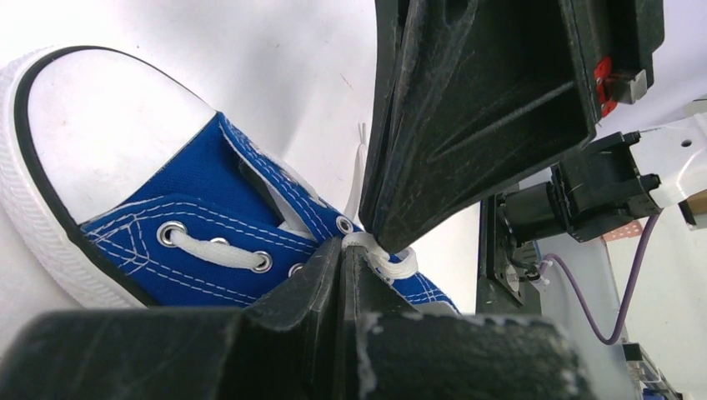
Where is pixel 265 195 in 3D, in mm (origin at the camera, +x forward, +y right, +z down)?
(150, -38, -4)

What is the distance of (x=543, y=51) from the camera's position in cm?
10.5

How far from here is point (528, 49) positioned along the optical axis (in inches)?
4.18

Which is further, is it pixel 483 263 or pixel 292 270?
pixel 483 263

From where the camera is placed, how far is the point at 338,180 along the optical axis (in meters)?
0.254

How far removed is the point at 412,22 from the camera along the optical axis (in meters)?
0.106

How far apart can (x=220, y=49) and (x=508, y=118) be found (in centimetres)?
17.6

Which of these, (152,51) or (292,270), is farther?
(152,51)

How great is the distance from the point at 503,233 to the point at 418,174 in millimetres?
338

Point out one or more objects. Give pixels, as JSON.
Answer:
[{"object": "white lace", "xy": [403, 271]}]

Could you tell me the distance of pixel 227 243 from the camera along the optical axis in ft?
0.448

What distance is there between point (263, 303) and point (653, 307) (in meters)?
2.702

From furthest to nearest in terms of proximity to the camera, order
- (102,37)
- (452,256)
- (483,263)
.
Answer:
(483,263), (452,256), (102,37)

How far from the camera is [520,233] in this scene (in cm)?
41.3

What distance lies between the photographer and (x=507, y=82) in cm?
10.9

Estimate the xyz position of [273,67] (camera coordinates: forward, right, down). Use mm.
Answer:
(242, -57, -92)

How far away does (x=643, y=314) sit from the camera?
6.815ft

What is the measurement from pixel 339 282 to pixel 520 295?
0.367 meters
